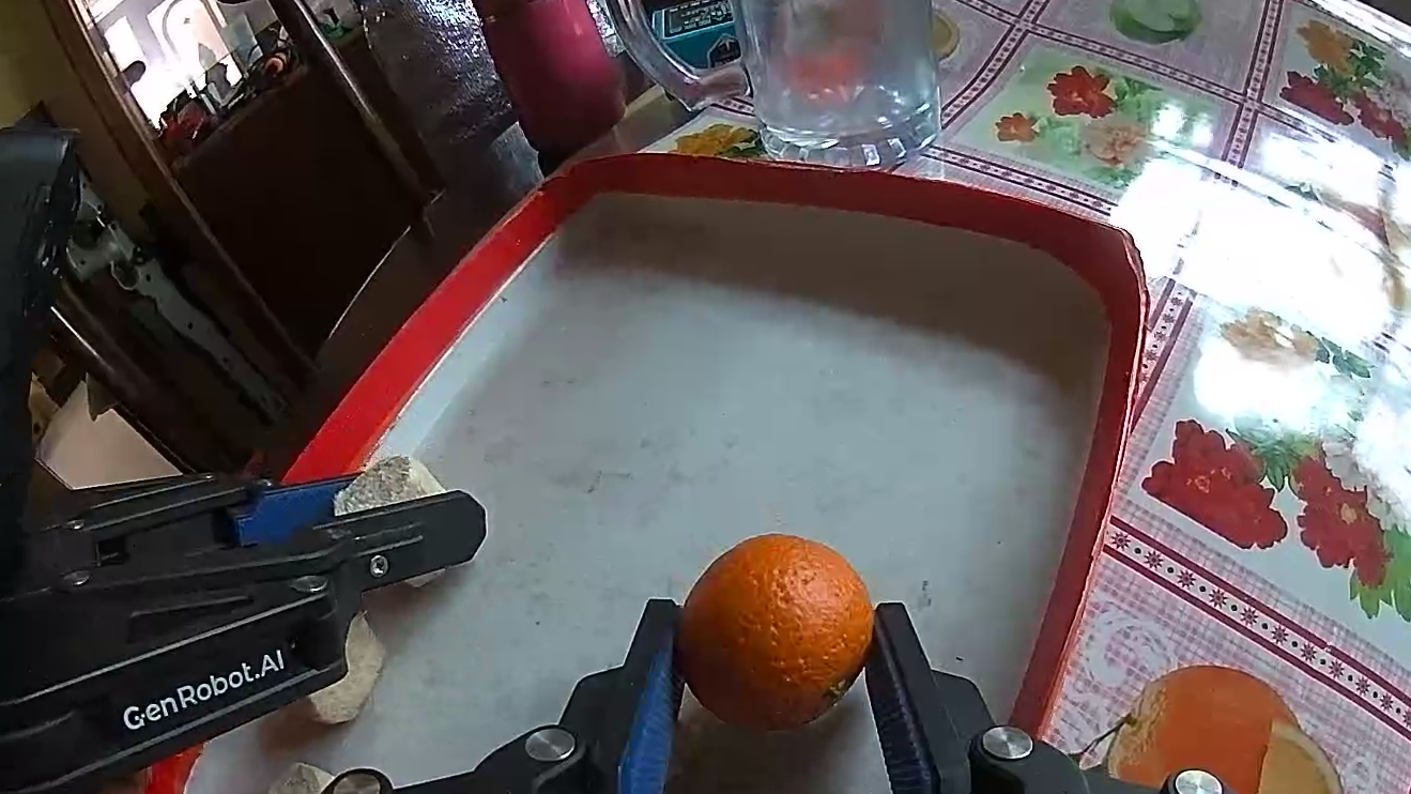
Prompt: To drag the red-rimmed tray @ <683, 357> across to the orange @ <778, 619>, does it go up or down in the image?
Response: down

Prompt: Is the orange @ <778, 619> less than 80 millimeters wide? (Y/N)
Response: Y

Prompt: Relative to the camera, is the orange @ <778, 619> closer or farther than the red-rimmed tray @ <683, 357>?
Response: closer

